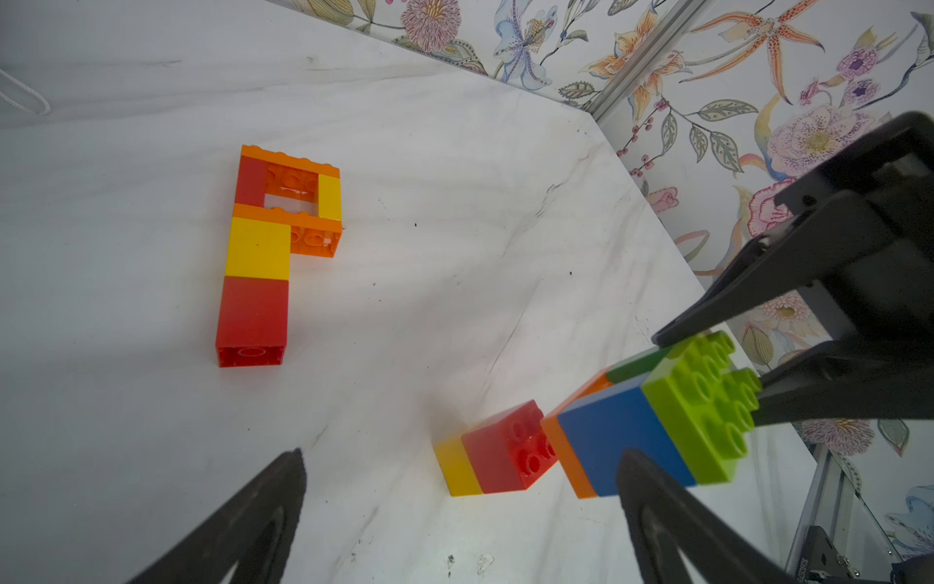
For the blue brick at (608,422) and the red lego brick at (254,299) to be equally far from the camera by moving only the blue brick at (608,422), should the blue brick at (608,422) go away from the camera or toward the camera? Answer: Away from the camera.
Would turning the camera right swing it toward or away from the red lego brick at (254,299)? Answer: Away from.
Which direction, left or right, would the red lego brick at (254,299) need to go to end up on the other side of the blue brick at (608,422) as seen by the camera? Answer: Right.
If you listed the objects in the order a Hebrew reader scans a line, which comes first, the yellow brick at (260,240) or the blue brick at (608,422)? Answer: The blue brick.
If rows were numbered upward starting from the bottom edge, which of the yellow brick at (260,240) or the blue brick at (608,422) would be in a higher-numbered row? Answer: The yellow brick.
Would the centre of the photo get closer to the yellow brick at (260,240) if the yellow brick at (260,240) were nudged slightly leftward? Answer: No.
